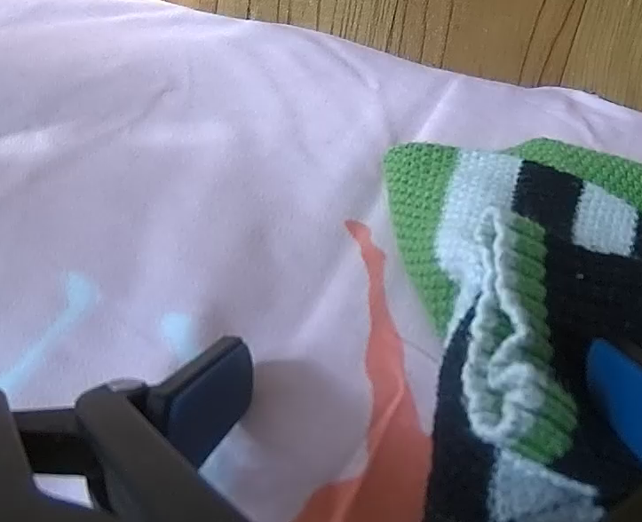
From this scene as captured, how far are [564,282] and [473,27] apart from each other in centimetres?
19.4

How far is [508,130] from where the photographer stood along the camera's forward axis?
0.26 m

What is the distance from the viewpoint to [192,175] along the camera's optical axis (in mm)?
217

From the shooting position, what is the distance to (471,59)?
30.7 centimetres

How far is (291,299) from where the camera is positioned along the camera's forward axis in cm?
18.6

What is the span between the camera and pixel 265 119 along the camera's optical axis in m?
0.25

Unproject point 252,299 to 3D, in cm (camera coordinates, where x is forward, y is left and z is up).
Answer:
(18.4, 1.9, -1.1)

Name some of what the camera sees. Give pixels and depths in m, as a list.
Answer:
- pink printed sheet [57,154]: 0.215 m

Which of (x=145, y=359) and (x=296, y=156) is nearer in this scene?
(x=145, y=359)

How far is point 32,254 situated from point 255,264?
6.7cm

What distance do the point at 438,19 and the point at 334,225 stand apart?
0.481 ft

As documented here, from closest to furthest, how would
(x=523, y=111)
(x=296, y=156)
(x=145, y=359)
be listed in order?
(x=145, y=359)
(x=296, y=156)
(x=523, y=111)

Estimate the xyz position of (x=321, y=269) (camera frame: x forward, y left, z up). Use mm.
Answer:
(196, 0, -2)

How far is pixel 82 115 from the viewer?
233 mm

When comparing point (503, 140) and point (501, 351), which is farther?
point (503, 140)

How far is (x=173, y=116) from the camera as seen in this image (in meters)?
0.24

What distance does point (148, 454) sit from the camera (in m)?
0.08

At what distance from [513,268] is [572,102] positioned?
184 millimetres
